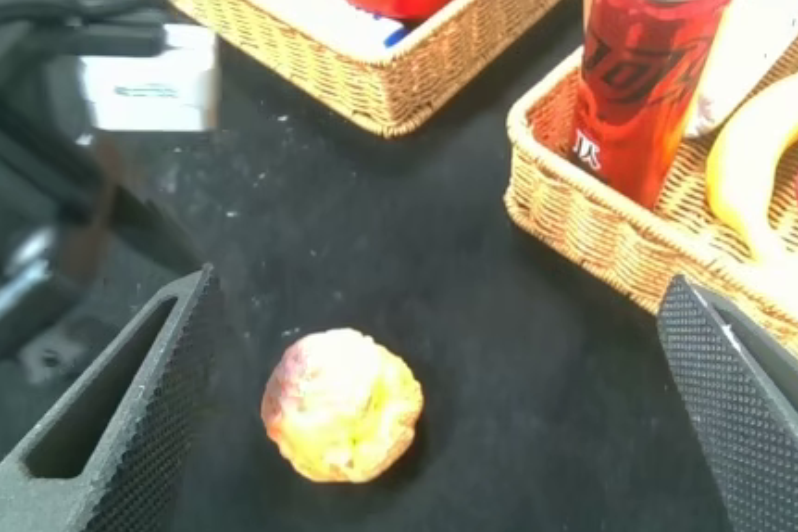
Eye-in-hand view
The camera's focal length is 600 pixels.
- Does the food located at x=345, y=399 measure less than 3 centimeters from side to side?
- No
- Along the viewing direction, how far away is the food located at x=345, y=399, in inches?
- 11.3 inches
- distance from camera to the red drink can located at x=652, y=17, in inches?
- 9.2 inches
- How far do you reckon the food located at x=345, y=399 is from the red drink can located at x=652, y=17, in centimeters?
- 20.6 centimeters
